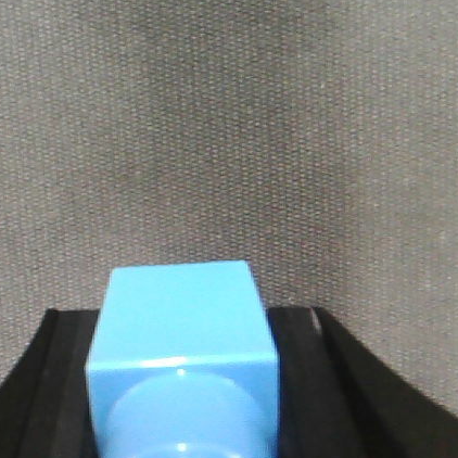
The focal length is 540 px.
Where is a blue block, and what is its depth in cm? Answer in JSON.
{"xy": [181, 367], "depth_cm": 8.1}
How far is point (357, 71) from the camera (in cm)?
17.5
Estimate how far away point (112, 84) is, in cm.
17.9
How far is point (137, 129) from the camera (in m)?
0.181
